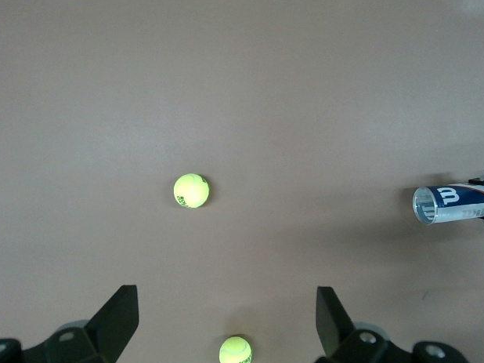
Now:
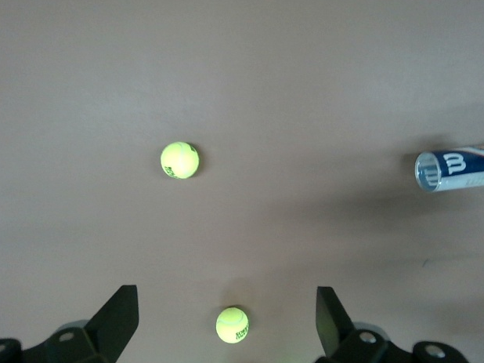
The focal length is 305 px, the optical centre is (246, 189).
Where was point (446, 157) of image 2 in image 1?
[439, 190]
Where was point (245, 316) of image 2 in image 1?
[248, 345]
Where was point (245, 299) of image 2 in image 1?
[249, 328]
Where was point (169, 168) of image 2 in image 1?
[181, 197]
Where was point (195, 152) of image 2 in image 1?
[206, 183]
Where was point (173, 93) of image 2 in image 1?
[187, 129]
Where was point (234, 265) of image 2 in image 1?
[239, 293]
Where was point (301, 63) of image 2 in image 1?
[305, 105]
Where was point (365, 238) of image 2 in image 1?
[366, 269]
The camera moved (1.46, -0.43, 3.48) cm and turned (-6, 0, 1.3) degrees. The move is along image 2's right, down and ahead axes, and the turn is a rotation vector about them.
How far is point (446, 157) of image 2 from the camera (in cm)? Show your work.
In image 1: (439, 190)
Lens distortion: small
Corrected for the turn = (439, 190) rotated by (6, 0, -1.3) degrees = (440, 154)
Disparity in x = 440 - 446 = -6 px, too small to triangulate
Depth by eye ≈ 53.2 cm
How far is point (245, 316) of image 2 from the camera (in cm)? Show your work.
In image 1: (248, 345)
Lens distortion: small
Corrected for the turn = (248, 345) rotated by (6, 0, -1.3) degrees = (251, 307)
Disparity in y = 307 - 316 = -9 px, too small to triangulate
Depth by eye ≈ 63.9 cm
